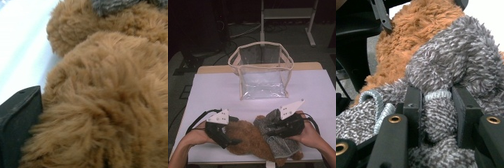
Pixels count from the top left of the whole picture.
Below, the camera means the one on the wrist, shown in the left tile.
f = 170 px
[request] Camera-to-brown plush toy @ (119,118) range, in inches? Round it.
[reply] 3 inches
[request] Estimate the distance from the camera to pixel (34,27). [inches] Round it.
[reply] 11 inches
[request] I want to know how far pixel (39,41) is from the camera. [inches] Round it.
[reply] 11 inches
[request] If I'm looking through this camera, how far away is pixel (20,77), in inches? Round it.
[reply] 9 inches
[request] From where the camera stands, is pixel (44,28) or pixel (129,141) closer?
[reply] Pixel (129,141)
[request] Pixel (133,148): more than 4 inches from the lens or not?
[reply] Nope
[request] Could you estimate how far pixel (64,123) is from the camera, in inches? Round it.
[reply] 3 inches
